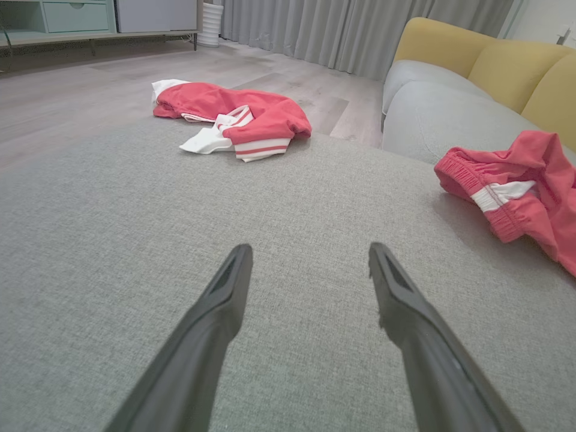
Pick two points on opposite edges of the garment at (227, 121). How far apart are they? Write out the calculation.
Actual size ≈ 21.7 cm
Opposite edges: (154, 111), (310, 134)
Size in the image = √((310 - 154)² + (134 - 111)²) = 158 px
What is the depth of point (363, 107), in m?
2.187
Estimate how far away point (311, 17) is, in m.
3.188
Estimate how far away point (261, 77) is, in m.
2.277
